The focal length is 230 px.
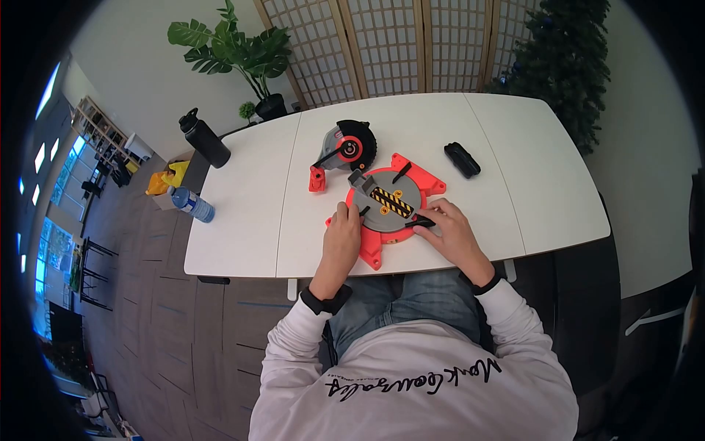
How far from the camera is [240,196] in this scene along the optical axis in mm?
662

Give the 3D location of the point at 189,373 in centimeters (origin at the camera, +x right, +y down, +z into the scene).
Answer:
(-133.1, 113.4, 105.3)

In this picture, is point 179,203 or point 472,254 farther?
point 179,203

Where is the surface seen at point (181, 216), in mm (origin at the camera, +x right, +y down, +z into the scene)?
(-1873, -84, 1768)

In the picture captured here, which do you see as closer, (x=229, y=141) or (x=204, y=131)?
(x=204, y=131)

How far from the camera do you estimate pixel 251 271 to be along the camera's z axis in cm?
55.1

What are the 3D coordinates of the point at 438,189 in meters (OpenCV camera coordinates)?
(0.178, -0.085, 0.510)

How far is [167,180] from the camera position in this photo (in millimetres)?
1379

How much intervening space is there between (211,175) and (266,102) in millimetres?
658

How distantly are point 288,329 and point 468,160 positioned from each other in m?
0.58

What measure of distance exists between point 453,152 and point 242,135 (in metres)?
0.81

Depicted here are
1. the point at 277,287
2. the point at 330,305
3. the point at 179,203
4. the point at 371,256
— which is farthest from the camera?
the point at 277,287

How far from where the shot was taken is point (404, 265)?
1.631 feet

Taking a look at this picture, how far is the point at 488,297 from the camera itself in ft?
1.19

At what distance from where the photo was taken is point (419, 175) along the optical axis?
51.3 cm

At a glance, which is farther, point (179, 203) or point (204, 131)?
point (204, 131)

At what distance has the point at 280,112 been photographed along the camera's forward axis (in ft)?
3.99

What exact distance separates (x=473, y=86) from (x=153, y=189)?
2.89m

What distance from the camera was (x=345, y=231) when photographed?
0.42 meters

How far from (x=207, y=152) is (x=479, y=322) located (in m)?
1.08

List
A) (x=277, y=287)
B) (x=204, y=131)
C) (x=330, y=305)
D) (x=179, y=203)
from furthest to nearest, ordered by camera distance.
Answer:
1. (x=277, y=287)
2. (x=204, y=131)
3. (x=179, y=203)
4. (x=330, y=305)

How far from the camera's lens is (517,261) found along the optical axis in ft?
3.82

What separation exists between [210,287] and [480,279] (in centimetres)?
182.1
